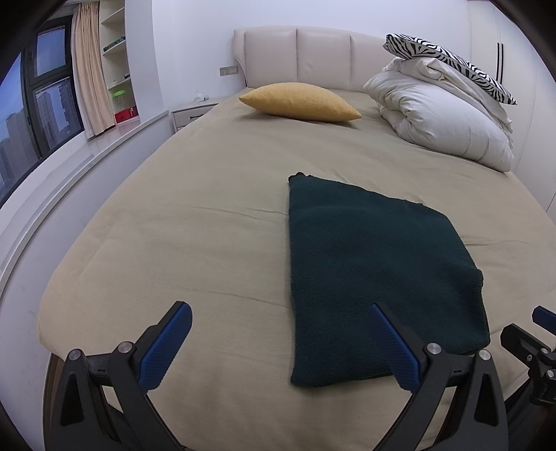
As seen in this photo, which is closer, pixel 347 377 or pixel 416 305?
pixel 347 377

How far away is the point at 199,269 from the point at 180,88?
207.3 cm

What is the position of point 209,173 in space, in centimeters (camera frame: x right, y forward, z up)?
(-13.1, 37.4, 12.5)

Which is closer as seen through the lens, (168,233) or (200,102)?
(168,233)

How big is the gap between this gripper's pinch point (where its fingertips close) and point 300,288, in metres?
0.073

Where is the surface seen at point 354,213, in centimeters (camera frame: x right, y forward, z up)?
(10.6, 27.7, 3.6)

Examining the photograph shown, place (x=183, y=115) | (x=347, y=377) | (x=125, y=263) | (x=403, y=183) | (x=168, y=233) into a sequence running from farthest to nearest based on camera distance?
(x=183, y=115) → (x=403, y=183) → (x=168, y=233) → (x=125, y=263) → (x=347, y=377)

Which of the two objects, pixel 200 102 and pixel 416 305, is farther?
pixel 200 102

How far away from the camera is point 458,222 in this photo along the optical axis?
27.8 cm

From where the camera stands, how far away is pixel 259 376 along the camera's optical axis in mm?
144

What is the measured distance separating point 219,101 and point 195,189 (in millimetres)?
1564

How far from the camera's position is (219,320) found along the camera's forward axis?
180 millimetres

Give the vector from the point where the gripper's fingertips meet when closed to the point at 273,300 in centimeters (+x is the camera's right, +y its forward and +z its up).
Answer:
(-0.4, 6.5, -2.3)

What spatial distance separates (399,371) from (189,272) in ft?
0.698

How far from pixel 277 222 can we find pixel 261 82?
1731mm

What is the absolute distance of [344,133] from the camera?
56.3 centimetres

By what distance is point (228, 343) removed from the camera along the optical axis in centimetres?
16.4

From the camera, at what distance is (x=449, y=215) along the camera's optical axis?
0.290 m

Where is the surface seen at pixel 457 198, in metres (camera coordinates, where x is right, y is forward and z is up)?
(0.393, 0.334, 0.090)

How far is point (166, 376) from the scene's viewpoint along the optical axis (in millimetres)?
137

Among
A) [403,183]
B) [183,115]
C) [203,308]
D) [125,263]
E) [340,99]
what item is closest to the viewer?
[203,308]

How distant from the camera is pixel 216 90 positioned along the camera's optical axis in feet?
5.165

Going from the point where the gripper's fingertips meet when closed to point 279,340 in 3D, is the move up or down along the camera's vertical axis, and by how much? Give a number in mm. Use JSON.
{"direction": "down", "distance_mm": 52}

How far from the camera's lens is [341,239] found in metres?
0.244

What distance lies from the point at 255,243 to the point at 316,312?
110 mm

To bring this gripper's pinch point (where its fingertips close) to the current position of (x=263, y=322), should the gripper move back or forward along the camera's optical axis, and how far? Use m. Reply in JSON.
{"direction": "forward", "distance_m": 0.049}

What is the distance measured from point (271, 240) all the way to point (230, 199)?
10.8 cm
